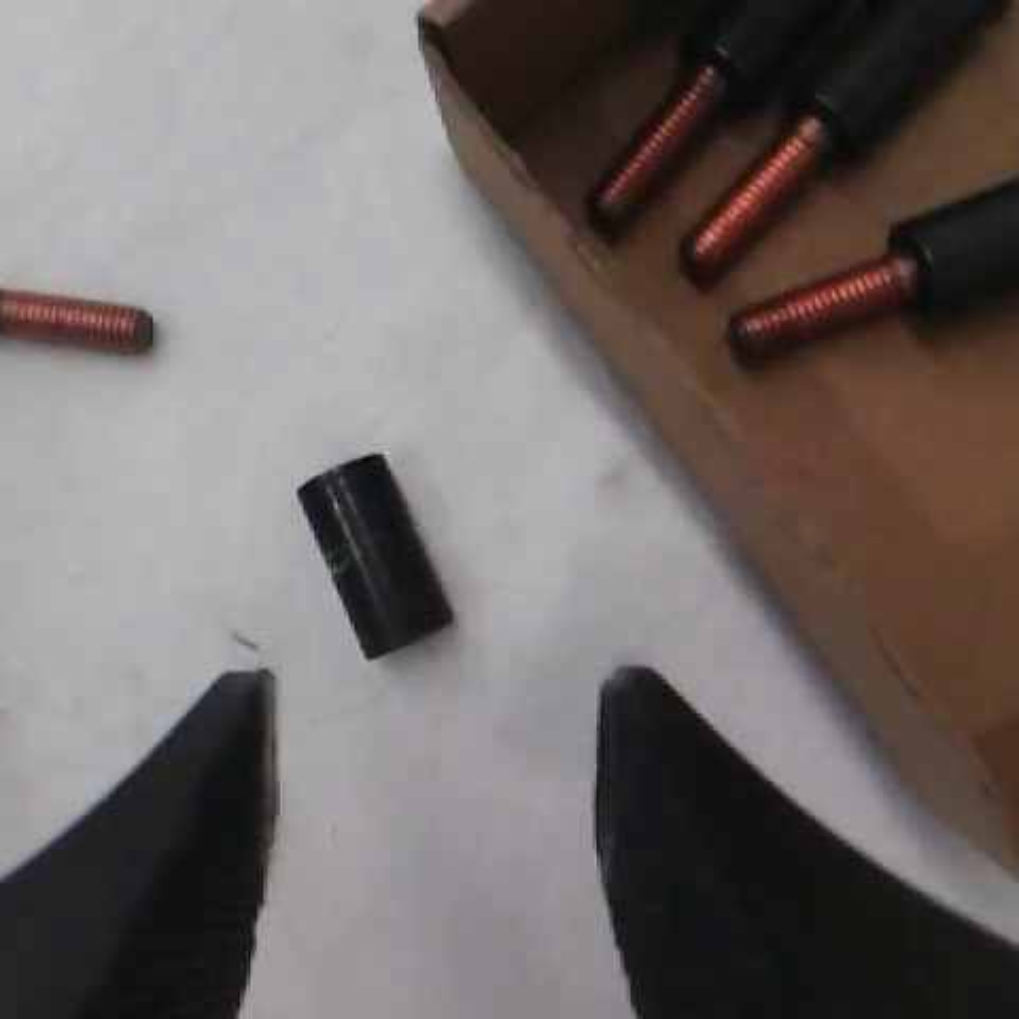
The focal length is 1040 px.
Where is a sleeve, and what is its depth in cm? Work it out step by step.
Position in the image: (376, 561)
Opposite edges: (338, 465), (412, 643)
Size in the image = sqrt((412 - 338)**2 + (643 - 465)**2) = 193 px
Real size ~ 3.5 cm
Depth = focal length * real size / size in the image = 1040 * 3.5 / 193 = 18.9 cm
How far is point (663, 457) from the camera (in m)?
0.199
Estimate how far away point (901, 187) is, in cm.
19.6
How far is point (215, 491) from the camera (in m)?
0.207
